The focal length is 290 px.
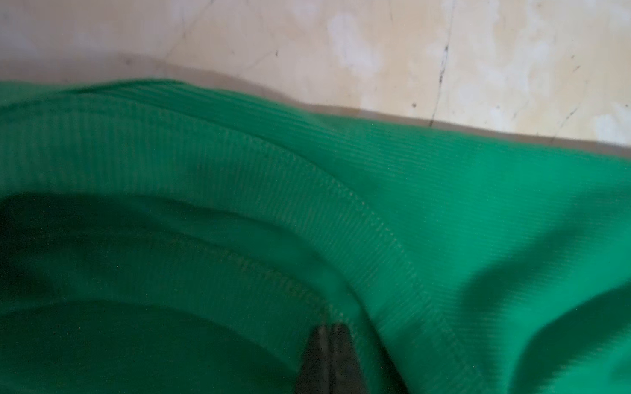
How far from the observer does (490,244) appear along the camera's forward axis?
0.112m

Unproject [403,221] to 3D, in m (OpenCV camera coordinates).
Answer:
(0.033, 0.008, 0.107)

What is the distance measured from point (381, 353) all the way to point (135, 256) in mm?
89

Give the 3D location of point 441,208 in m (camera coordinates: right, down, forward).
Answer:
(0.049, 0.004, 0.109)

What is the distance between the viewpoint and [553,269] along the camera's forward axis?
111 mm

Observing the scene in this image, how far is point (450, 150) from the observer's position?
0.108m

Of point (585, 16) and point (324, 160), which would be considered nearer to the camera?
point (324, 160)

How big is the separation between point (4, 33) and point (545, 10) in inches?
7.96

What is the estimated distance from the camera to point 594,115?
0.411 ft

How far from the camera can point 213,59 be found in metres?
0.100

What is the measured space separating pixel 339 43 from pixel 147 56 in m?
0.067

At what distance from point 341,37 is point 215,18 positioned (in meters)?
0.046

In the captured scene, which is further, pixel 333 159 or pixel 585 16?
pixel 585 16

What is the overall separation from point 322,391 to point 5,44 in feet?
0.435

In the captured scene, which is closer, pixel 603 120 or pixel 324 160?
pixel 324 160

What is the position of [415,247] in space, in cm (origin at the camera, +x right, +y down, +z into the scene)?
(3.8, 1.7, 10.8)

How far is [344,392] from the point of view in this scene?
68 millimetres

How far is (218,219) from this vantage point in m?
0.097

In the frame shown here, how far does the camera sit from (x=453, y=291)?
111 millimetres

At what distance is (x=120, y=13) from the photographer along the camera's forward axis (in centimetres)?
9.5
